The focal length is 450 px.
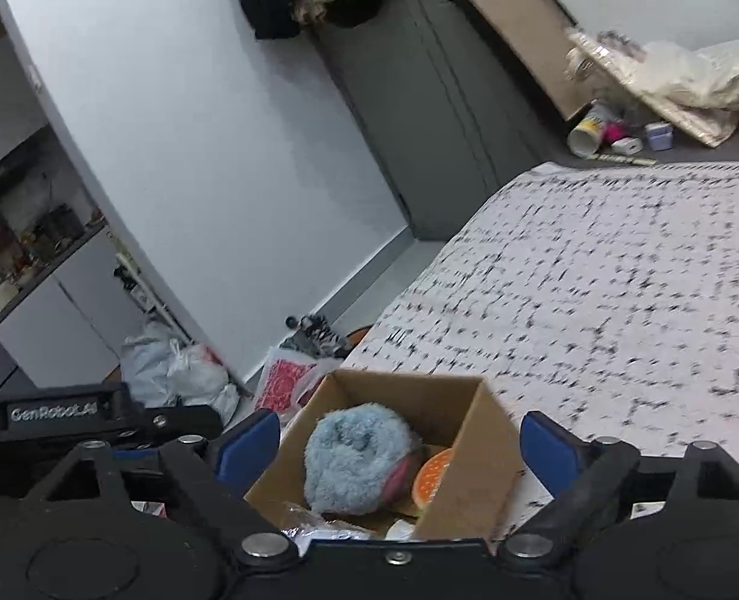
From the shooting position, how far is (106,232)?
2153 mm

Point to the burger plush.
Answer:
(430, 472)

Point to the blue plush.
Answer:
(358, 457)

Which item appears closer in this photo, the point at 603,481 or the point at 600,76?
the point at 603,481

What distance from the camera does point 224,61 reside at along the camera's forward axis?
1268 millimetres

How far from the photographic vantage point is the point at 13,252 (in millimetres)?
2104

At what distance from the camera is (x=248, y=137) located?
4.495 feet

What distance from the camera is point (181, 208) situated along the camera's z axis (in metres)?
1.272

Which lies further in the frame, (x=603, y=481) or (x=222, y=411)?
(x=222, y=411)

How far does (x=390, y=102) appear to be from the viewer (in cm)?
146.0

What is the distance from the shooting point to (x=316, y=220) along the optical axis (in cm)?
156.7

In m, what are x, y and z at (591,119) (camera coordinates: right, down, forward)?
(0.429, -0.357, 0.756)

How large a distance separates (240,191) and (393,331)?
1031 millimetres

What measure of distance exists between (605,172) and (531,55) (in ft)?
1.079

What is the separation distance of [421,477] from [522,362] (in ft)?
0.495

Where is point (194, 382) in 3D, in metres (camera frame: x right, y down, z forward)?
(-0.571, 0.265, 1.372)

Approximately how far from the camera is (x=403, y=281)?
163.4cm

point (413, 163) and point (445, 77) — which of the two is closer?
point (445, 77)

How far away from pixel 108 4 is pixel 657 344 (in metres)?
1.550
